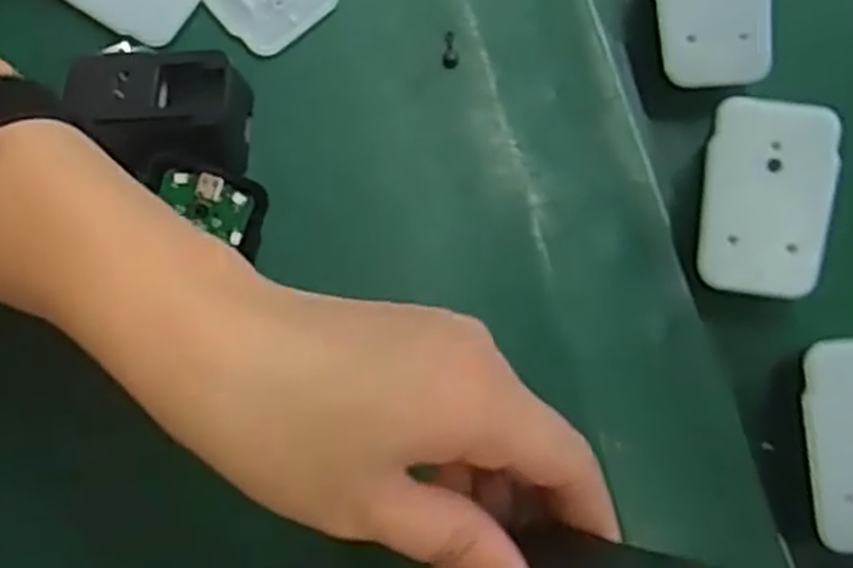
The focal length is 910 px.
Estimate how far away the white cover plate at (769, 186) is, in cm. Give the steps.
Endpoints: (769, 100), (769, 297)
Physical size ≈ 7.1 cm
Size in the image = 297 - 100 = 197 px
Distance = focal length × physical size / size in the image = 910 × 7.1 / 197 = 32.8 cm
